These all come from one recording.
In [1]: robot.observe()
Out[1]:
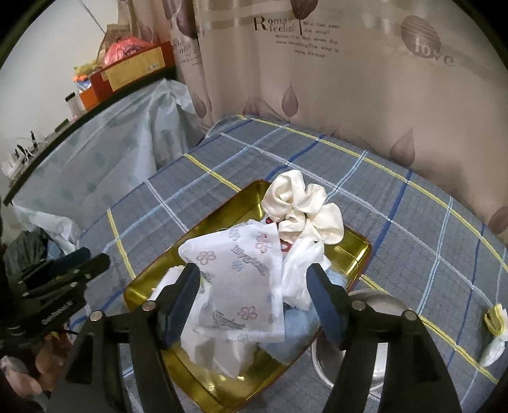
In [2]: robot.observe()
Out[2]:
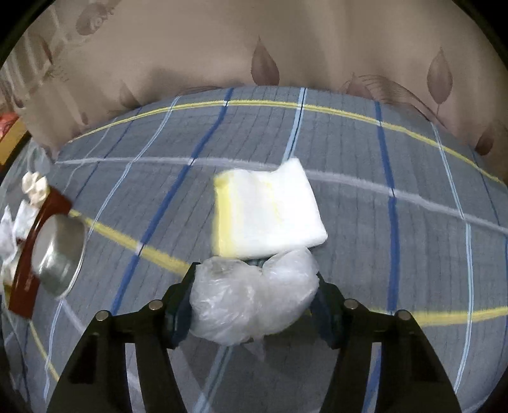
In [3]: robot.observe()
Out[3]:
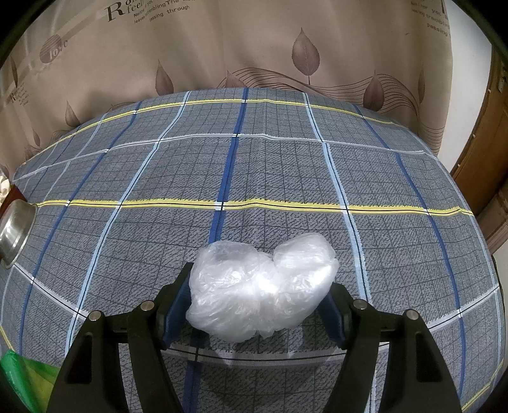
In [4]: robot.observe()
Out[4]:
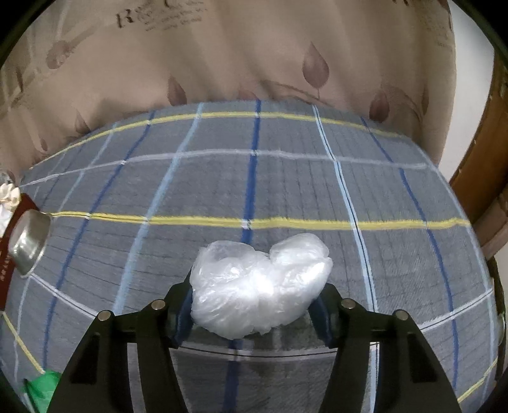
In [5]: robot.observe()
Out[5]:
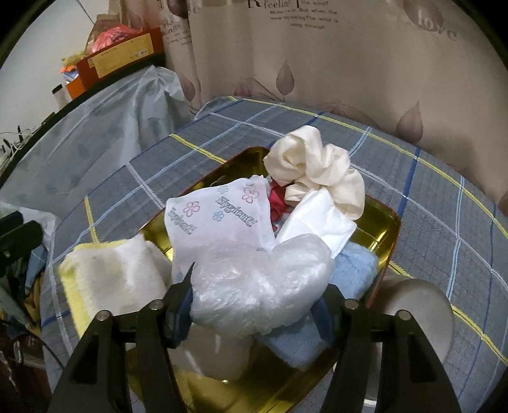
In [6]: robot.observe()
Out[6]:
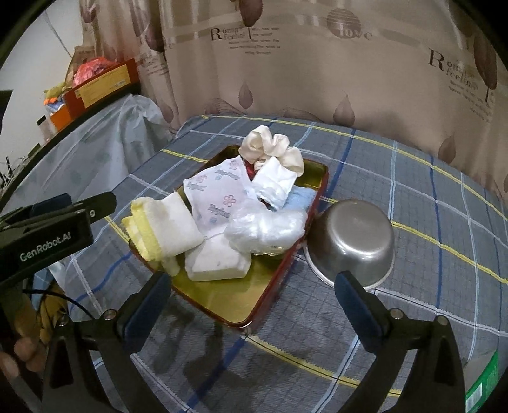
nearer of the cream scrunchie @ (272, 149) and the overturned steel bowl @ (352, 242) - The overturned steel bowl
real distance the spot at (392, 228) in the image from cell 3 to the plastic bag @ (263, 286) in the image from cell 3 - 0.130 meters
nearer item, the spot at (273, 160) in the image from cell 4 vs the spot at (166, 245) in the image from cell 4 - The spot at (166, 245) in the image from cell 4
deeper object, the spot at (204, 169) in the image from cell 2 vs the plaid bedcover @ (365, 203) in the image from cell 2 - The spot at (204, 169) in the image from cell 2
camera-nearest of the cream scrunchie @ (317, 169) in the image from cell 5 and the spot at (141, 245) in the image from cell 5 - The spot at (141, 245) in the image from cell 5
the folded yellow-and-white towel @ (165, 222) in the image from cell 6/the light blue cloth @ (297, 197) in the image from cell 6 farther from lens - The light blue cloth
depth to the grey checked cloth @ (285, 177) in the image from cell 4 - 0.212 meters
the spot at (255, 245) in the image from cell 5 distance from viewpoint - 0.126 meters
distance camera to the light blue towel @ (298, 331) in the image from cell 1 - 0.149 meters
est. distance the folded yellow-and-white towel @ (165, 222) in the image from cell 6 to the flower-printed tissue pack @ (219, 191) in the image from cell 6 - 0.076 meters
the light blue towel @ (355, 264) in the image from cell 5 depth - 0.131 meters
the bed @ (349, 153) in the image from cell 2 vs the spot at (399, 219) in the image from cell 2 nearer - The spot at (399, 219) in the image from cell 2
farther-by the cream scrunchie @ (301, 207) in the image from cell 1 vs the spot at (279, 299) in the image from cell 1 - 0.042 meters
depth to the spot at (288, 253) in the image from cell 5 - 0.094 meters
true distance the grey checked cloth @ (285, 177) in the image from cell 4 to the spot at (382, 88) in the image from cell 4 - 0.318 meters
